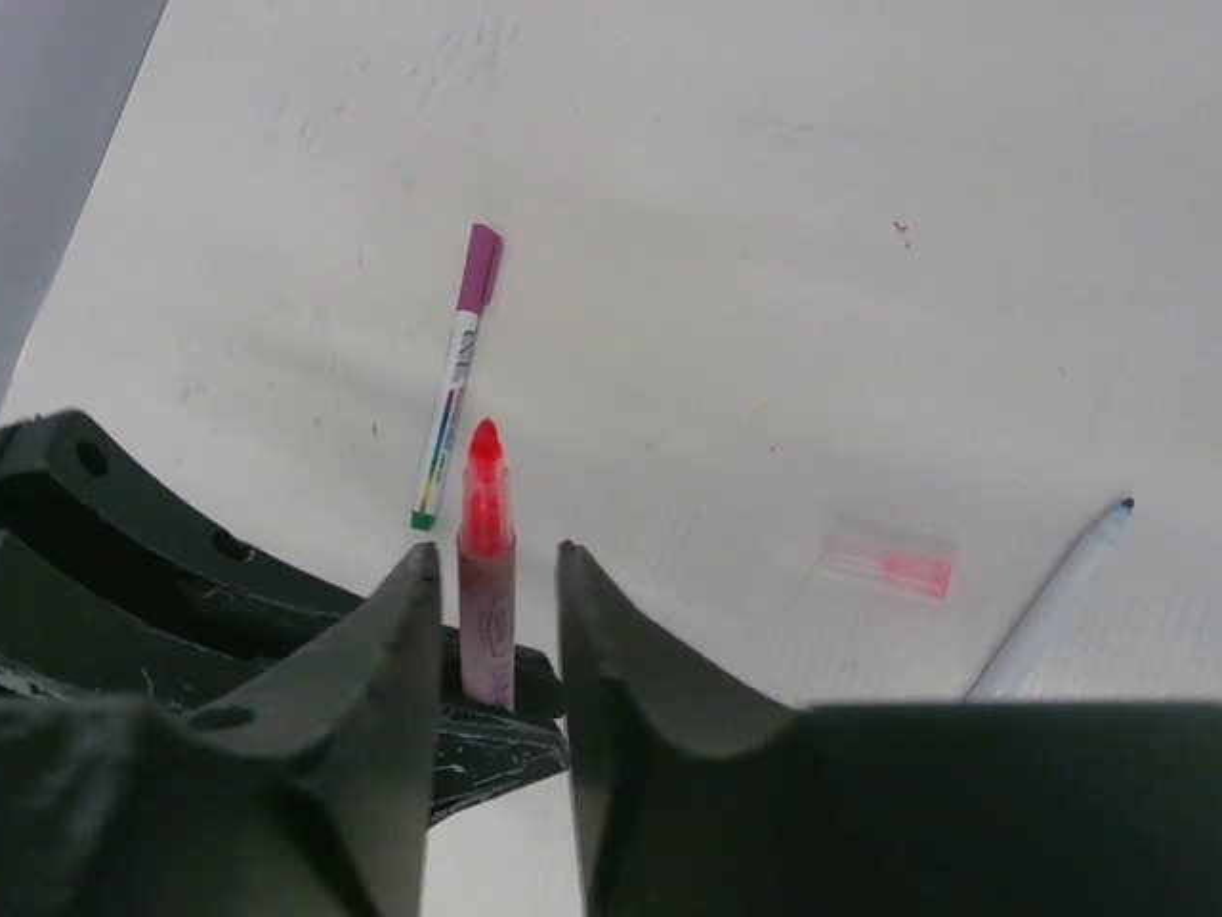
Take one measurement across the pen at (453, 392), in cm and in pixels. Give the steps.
Actual size ≈ 13.8 cm
Edges: (424, 529), (488, 228)
Apparent size = sqrt((488 - 424)^2 + (529 - 228)^2) = 308 px
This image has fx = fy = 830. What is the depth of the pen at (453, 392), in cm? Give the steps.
Depth = focal length * actual size / apparent size = 830 * 13.8 / 308 = 37.2 cm
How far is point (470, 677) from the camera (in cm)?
16.8
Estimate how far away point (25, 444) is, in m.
0.152
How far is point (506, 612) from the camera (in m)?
0.154
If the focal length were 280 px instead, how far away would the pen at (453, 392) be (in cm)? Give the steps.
Depth = focal length * actual size / apparent size = 280 * 13.8 / 308 = 12.5 cm
